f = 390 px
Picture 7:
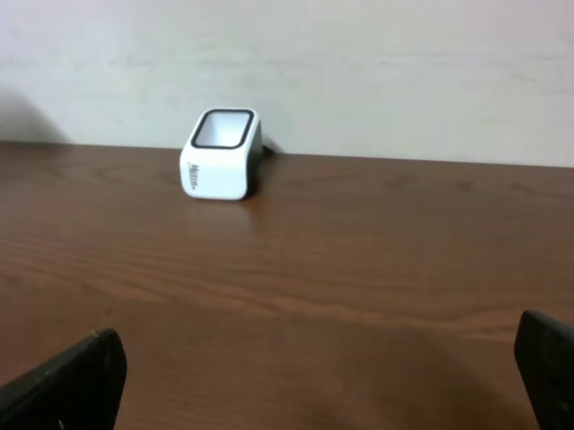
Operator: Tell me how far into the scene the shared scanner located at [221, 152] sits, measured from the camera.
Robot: Approx. 48.1 cm.
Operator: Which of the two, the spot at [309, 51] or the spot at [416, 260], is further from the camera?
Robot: The spot at [309, 51].
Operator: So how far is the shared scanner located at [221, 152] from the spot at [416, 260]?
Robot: Approx. 26.3 cm.
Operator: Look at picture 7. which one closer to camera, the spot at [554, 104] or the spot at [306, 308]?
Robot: The spot at [306, 308].
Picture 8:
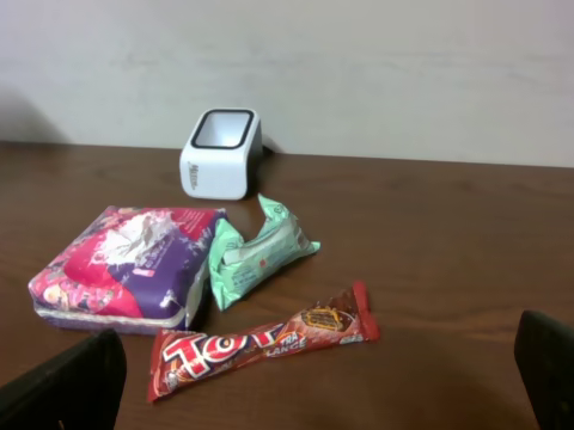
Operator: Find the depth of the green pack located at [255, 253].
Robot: Approx. 33.4 cm.
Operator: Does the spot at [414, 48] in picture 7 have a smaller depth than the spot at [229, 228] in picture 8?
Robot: No.
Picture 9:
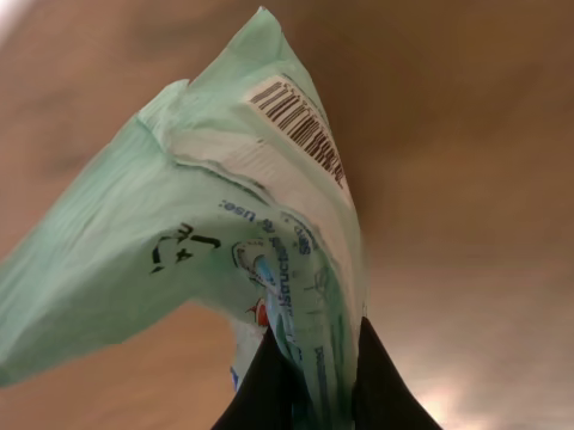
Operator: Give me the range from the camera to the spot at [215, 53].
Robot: Approx. 20.4 cm.
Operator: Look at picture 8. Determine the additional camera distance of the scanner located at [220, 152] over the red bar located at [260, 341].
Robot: Approx. 19.8 cm.
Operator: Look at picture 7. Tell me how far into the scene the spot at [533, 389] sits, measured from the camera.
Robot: Approx. 8.6 cm.
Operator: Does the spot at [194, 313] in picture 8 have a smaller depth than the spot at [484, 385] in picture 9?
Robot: No.
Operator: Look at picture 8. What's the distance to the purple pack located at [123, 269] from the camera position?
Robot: Approx. 30.2 cm.
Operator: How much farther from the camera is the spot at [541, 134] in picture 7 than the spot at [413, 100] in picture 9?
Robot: 34.0 cm.
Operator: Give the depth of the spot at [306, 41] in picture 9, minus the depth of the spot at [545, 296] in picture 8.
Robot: -13.4 cm.
